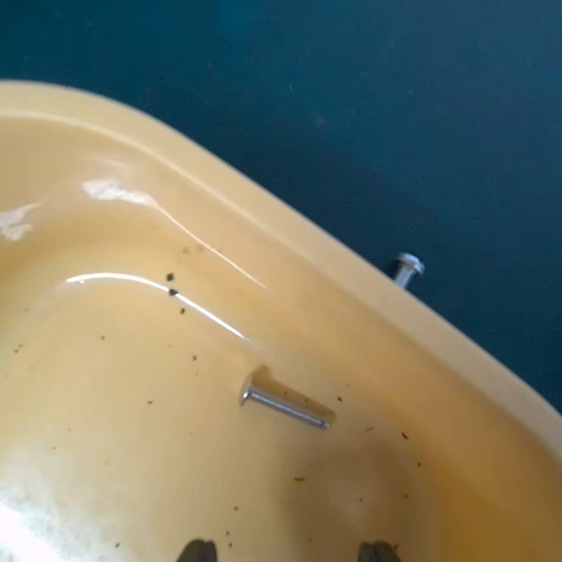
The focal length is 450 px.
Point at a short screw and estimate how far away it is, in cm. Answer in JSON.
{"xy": [278, 404], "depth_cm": 13.6}
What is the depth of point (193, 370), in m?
0.13
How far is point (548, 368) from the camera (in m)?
0.15
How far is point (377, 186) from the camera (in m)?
0.15
